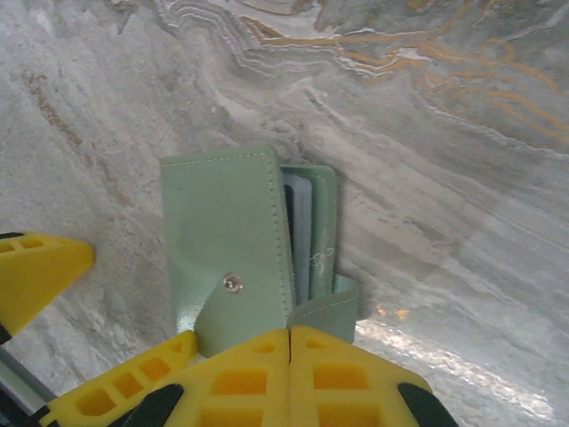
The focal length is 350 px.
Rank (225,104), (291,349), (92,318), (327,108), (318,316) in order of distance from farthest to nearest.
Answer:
(92,318)
(225,104)
(327,108)
(318,316)
(291,349)

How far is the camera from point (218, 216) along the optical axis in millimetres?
133

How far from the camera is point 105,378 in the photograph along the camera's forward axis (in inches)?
4.87

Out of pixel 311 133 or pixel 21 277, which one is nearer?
pixel 311 133

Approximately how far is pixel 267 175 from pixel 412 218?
0.053 m

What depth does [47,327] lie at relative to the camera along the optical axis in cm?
24.7

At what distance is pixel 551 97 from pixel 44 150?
0.261 m

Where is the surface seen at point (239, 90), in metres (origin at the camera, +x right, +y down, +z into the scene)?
(-0.020, -0.053, 0.147)

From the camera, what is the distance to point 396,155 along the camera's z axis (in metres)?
0.121

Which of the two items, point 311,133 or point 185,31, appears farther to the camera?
point 185,31

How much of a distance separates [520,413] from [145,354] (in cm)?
13.6

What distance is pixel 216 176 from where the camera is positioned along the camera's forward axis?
13.1 centimetres

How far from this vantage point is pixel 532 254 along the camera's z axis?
10.6cm

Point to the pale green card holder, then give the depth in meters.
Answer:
(227, 223), 0.131 meters

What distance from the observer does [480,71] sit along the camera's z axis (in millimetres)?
106

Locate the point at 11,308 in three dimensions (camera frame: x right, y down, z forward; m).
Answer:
(-0.148, 0.051, 0.186)

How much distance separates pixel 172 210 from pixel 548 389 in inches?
5.84

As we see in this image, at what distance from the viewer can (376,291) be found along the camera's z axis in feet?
0.429
